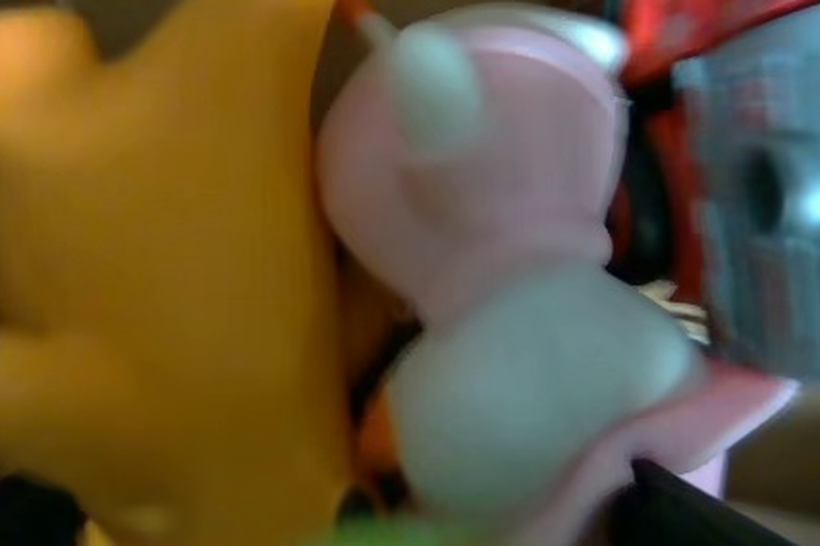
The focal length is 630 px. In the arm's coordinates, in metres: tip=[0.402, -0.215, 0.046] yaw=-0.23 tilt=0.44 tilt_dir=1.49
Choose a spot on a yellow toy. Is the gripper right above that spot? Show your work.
Yellow toy: at (147, 386)
Spot straight below the gripper: (328, 495)
Gap right in the image: about -0.025 m
Gap up in the image: about 0.017 m
Image right, in the arm's axes = (cos(yaw), sin(yaw)) = (cos(-0.23), sin(-0.23)) = (0.974, -0.228)
Image up, in the arm's axes = (-sin(yaw), cos(yaw)) = (0.228, 0.974)
Move = gap right * image right + gap up * image up = -0.025 * (0.974, -0.228) + 0.017 * (0.228, 0.974) = (-0.020, 0.022) m
Goal = tip + move = (0.402, -0.215) + (-0.020, 0.022) = (0.382, -0.193) m
Distance to move = sqrt((-0.020)^2 + 0.022^2) = 0.030 m
Lined up (within 0.02 m)? 0.030 >= 0.02, so no
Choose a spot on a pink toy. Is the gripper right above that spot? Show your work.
Pink toy: at (554, 384)
Spot straight below the gripper: (328, 495)
Gap right in the image: about 0.029 m
Gap up in the image: about 0.019 m
Image right, in the arm's axes = (cos(yaw), sin(yaw)) = (cos(-0.23), sin(-0.23)) = (0.974, -0.228)
Image up, in the arm's axes = (-sin(yaw), cos(yaw)) = (0.228, 0.974)
Move = gap right * image right + gap up * image up = 0.029 * (0.974, -0.228) + 0.019 * (0.228, 0.974) = (0.033, 0.012) m
Goal = tip + move = (0.402, -0.215) + (0.033, 0.012) = (0.435, -0.203) m
Distance to move = sqrt(0.033^2 + 0.012^2) = 0.035 m
Lined up (within 0.02 m)? 0.035 >= 0.02, so no
